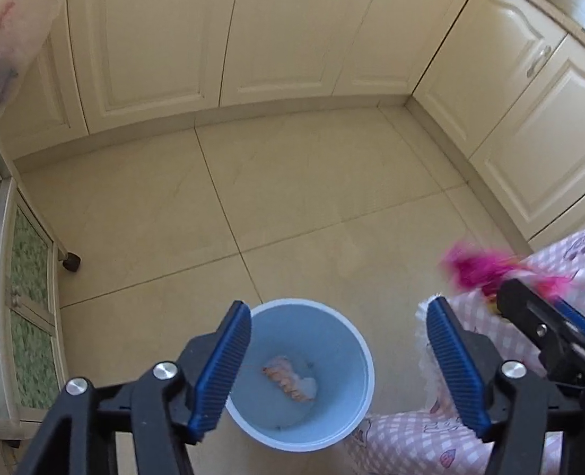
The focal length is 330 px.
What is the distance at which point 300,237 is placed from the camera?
90.3cm

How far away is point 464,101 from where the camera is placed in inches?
41.98

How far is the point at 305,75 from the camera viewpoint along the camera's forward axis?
1005mm

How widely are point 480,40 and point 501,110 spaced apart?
0.283 m

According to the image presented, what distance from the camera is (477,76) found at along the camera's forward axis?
96.9 cm

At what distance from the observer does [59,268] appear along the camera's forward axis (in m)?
0.696

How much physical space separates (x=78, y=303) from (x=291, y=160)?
76.6 cm

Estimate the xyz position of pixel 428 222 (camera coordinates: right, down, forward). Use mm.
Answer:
(456, -47, 1031)

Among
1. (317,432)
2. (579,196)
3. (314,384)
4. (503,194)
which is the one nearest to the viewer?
(317,432)

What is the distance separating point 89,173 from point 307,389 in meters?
0.849

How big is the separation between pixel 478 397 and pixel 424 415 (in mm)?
482

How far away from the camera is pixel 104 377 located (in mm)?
610

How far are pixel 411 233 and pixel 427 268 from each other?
12.7 centimetres

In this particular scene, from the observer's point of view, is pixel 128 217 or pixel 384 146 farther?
pixel 384 146

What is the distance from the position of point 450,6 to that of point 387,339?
1161 mm

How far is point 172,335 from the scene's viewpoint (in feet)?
2.299

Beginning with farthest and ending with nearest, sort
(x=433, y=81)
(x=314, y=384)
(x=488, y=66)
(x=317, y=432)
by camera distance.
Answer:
(x=433, y=81) > (x=488, y=66) > (x=314, y=384) > (x=317, y=432)

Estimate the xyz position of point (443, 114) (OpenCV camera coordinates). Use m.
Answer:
(0.617, -0.510, 1.182)

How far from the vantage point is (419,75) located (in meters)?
1.189

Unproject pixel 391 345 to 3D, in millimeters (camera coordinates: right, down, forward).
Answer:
(252, 287, 794)

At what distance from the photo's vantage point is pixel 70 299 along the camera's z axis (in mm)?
670

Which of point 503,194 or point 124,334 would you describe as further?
point 503,194

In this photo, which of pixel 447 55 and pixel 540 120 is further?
pixel 447 55
